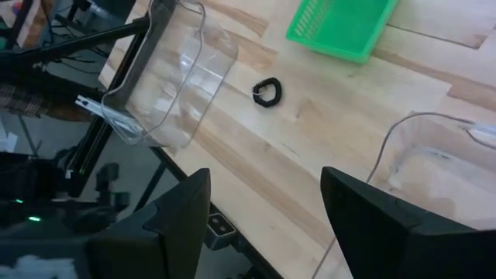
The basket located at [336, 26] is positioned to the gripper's right.
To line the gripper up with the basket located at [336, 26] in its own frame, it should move 11.8 cm right and 7.8 cm up.
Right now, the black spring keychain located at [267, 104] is 30.0 cm from the gripper tips.
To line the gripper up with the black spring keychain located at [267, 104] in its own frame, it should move 2.3 cm right and 3.5 cm down.
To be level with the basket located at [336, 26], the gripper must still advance 29.8 cm.
